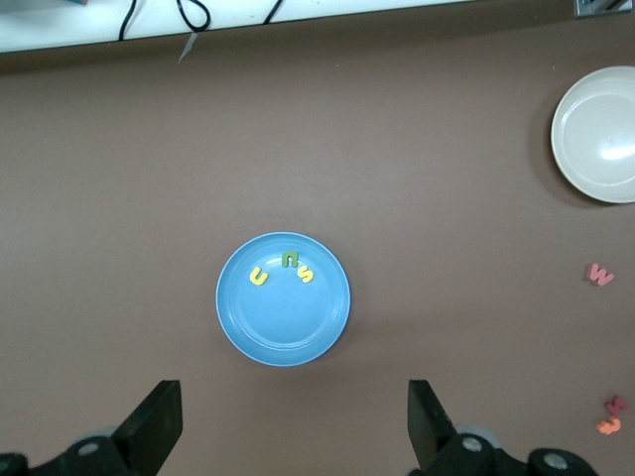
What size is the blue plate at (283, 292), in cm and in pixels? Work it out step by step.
Physical size ≈ 19.8 cm
Edge pixels: (283, 232), (283, 365)
Size in the image = 365 − 232 = 133 px
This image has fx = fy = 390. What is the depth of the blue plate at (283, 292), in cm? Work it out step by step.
Distance from the camera = focal length × physical size ÷ size in the image = 390 × 19.8 ÷ 133 = 58.1 cm
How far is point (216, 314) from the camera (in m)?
0.59
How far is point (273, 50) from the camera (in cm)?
59.4
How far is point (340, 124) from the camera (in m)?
0.59
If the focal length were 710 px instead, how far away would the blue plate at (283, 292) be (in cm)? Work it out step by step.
Distance from the camera = focal length × physical size ÷ size in the image = 710 × 19.8 ÷ 133 = 105.7 cm
